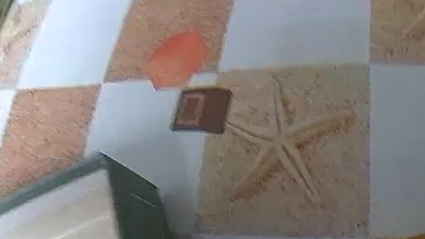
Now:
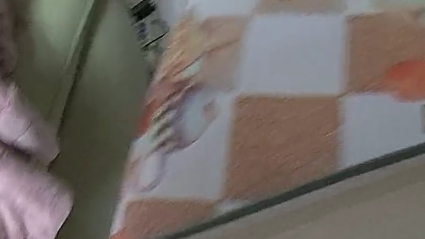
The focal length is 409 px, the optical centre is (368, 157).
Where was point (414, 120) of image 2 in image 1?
[166, 113]
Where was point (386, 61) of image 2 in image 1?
[157, 36]
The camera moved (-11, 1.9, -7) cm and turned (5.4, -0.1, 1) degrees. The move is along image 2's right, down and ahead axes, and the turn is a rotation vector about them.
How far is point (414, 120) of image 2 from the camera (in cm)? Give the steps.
Same point in image 1: (166, 113)
Lens distortion: too large to triangulate
Depth ≈ 22.2 cm
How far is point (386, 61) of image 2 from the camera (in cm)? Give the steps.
Same point in image 1: (157, 36)
Lens distortion: too large to triangulate
Depth ≈ 24.1 cm
